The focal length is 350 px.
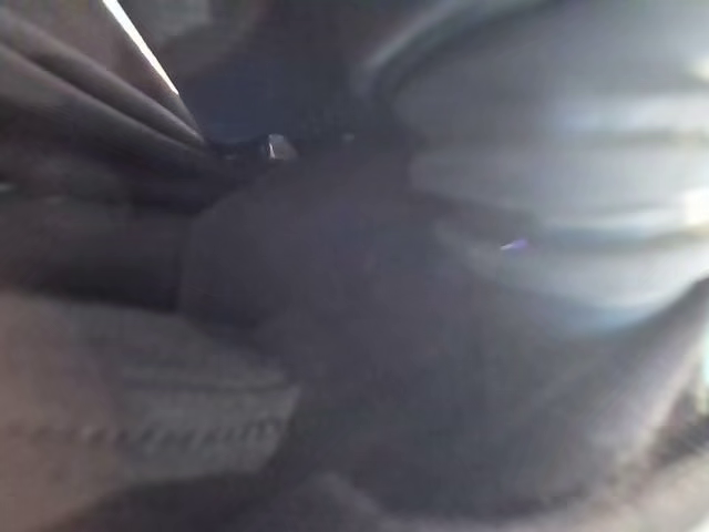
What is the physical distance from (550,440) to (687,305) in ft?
0.120

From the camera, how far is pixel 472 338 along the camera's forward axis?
0.069m

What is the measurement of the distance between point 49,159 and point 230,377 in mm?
84

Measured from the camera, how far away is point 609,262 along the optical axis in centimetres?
6.7

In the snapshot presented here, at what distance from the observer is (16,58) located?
8.6cm

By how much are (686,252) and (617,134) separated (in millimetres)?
25

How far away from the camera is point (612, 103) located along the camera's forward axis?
61 mm

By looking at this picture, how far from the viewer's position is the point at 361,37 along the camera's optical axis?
0.074 metres

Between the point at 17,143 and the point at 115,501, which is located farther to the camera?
the point at 17,143

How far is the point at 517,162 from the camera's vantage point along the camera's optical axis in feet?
0.223

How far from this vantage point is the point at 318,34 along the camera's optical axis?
93mm

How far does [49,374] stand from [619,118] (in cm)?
10.4

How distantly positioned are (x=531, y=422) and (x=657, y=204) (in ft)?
0.150

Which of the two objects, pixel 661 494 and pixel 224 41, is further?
pixel 224 41

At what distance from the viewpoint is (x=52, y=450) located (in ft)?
0.206

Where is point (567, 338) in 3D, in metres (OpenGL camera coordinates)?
(0.041, -0.010, -0.069)

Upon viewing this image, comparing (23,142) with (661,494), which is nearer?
(661,494)

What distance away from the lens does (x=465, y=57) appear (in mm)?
65

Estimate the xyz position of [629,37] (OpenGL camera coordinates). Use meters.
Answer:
(0.043, 0.040, -0.055)

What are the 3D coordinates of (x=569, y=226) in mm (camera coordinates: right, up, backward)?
(40, 12, -67)
